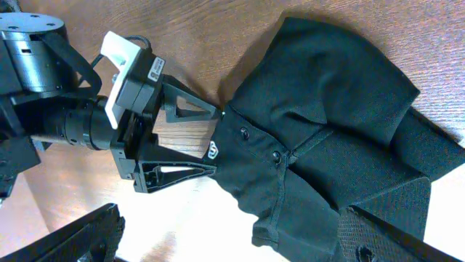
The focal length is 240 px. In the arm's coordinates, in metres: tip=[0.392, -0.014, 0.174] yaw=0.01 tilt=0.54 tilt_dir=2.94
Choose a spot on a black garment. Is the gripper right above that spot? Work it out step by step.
Black garment: at (328, 145)
Spot straight below the gripper: (309, 128)
Gap right in the image ≈ 0.018 m
Gap up in the image ≈ -0.011 m
Image right, in the arm's axes = (cos(yaw), sin(yaw)) = (cos(0.01), sin(0.01)) = (1.000, 0.010)
Image up, in the arm's axes = (-sin(yaw), cos(yaw)) = (-0.010, 1.000)
Move = gap right · image right + gap up · image up = 0.018 · (1.000, 0.010) + (-0.011) · (-0.010, 1.000) = (0.018, -0.011) m
Goal = tip + move = (0.392, -0.014) + (0.018, -0.011) = (0.410, -0.025) m
Distance to move = √(0.018² + (-0.011)²) = 0.021 m
Lined up (within 0.02 m)? 0.021 ≥ 0.02, so no
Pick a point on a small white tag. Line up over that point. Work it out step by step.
Small white tag: at (158, 62)
Spot straight below the gripper: (309, 128)
Gap right in the image ≈ -0.121 m
Gap up in the image ≈ 0.054 m
Image right, in the arm's axes = (cos(yaw), sin(yaw)) = (cos(0.01), sin(0.01)) = (1.000, 0.010)
Image up, in the arm's axes = (-sin(yaw), cos(yaw)) = (-0.010, 1.000)
Move = gap right · image right + gap up · image up = -0.121 · (1.000, 0.010) + 0.054 · (-0.010, 1.000) = (-0.122, 0.053) m
Goal = tip + move = (0.392, -0.014) + (-0.122, 0.053) = (0.270, 0.039) m
Distance to move = √((-0.122)² + 0.053²) = 0.133 m
Lined up to begin with (within 0.02 m)? 0.133 ≥ 0.02, so no
